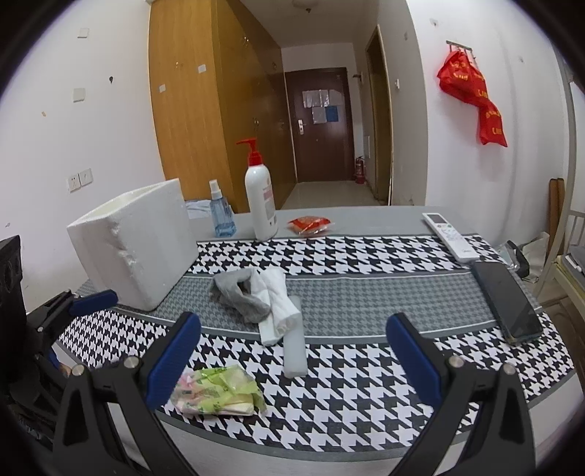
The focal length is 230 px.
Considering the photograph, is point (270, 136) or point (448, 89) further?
point (270, 136)

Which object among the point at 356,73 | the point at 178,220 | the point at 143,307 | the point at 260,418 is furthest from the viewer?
the point at 356,73

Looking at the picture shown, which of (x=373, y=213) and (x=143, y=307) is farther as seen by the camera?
(x=373, y=213)

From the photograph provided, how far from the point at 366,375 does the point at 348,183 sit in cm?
366.7

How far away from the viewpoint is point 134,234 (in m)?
0.25

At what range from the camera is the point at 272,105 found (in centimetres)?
240.7

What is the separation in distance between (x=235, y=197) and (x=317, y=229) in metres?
1.24

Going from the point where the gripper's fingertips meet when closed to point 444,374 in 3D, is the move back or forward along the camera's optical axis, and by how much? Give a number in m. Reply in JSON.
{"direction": "back", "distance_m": 0.072}

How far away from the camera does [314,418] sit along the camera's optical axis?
15.2cm

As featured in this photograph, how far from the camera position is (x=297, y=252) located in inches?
15.50

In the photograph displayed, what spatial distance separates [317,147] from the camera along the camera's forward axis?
352.6cm

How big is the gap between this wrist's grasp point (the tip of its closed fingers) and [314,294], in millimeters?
169

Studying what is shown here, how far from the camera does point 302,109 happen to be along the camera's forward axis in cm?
322.2

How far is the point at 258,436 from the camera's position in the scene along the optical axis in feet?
0.46

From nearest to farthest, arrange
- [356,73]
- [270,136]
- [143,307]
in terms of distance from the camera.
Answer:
[143,307]
[270,136]
[356,73]

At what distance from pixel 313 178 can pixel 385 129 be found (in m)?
1.76

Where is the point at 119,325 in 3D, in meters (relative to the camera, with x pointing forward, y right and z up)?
(0.262, -0.277, -0.121)

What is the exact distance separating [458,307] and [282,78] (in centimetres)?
392.6

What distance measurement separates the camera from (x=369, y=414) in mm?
146

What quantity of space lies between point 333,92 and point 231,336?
3.89 m

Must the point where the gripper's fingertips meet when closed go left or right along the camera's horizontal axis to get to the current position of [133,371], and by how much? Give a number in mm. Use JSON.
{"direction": "left", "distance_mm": 59}

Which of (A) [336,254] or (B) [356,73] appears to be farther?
(B) [356,73]

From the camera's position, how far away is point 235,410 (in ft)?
0.49

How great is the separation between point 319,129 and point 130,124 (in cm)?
300.7

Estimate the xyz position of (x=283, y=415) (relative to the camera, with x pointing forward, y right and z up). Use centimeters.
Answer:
(15.7, -0.8, -14.6)

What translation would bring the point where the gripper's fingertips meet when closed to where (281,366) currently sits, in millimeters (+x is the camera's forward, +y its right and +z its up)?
(76, -13, -82)

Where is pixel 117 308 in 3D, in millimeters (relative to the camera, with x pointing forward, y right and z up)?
(296, -310, -105)
